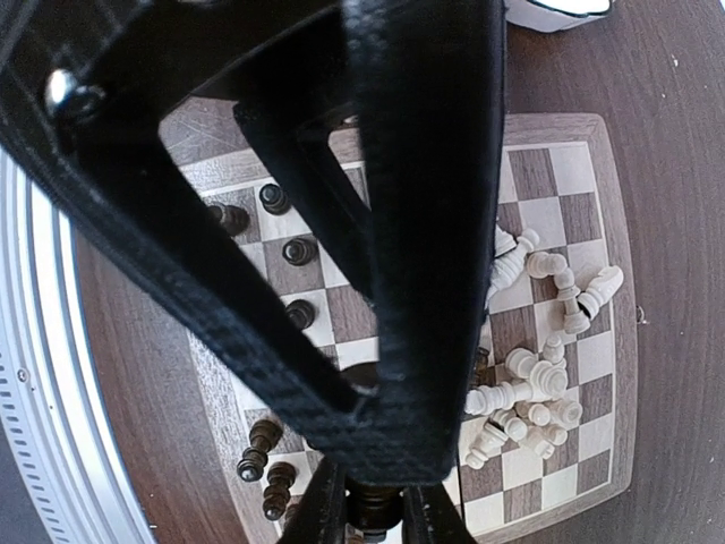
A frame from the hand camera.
Depth reading at the spot at 594,247? Roughly is fine.
=> 0.22m
Am I right that the spot at 525,371 is closer to the camera than the spot at 675,298, or not? (Y/N)
=> Y
Please give distance of the spot at 525,371 from the spot at 207,371. Roughly is fine.
=> 0.18m
How far would I have to move to get from the spot at 675,298 to the spot at 616,166 in a straight line? Roughly is fine.
=> 0.12m
Where along the depth axis is the spot at 207,371, counting from the camera? Roughly is fine.
=> 0.20m
